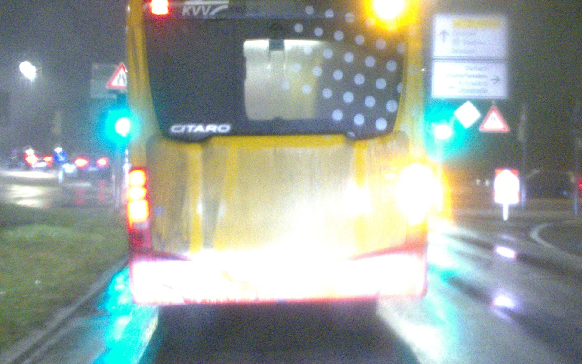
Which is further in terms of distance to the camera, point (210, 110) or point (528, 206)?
point (528, 206)

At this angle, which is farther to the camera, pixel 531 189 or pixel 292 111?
pixel 531 189

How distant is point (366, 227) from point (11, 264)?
624 centimetres

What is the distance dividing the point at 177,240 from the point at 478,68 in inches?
940

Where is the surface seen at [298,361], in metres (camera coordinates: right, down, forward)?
(0.07, 1.42, 8.15)

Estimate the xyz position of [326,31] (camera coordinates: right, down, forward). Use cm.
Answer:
(29, -114, 808)

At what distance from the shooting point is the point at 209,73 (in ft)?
26.6

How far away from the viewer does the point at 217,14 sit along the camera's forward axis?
809 cm

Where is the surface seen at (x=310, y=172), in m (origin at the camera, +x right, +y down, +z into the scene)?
(0.17, -0.05, 8.11)

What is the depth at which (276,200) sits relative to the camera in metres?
8.08

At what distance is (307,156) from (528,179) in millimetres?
17522

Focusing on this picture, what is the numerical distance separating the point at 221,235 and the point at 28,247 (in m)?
8.44

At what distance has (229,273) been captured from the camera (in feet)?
26.6

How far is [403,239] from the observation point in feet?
26.9

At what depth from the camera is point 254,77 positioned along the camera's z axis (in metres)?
8.09

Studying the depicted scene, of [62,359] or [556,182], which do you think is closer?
[62,359]

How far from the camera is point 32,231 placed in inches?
712

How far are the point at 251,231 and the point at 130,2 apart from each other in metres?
2.00

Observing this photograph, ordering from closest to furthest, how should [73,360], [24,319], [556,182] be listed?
[73,360] < [24,319] < [556,182]

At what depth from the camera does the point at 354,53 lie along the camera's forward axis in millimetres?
8123

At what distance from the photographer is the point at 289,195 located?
318 inches

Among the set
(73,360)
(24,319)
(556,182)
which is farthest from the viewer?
(556,182)

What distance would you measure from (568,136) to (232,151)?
2387 centimetres
